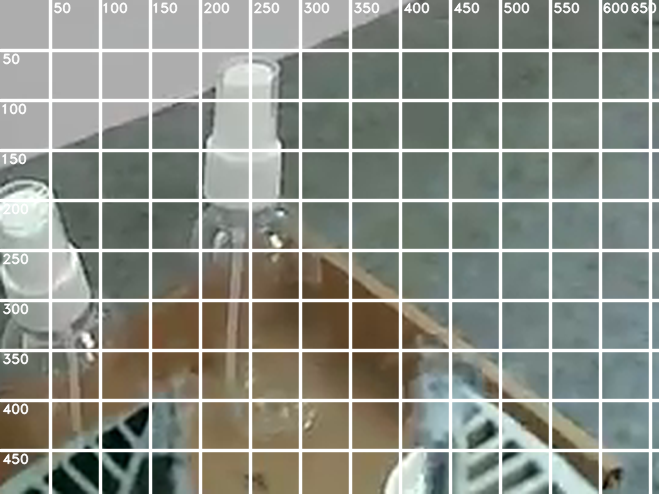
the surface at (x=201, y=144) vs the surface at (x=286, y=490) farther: surface at (x=201, y=144)
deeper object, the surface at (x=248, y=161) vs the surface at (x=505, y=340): surface at (x=505, y=340)
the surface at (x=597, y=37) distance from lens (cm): 56
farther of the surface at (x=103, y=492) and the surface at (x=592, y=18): surface at (x=592, y=18)
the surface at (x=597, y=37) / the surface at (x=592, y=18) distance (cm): 2
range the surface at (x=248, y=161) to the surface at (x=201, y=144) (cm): 21
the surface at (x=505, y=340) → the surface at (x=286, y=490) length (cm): 10
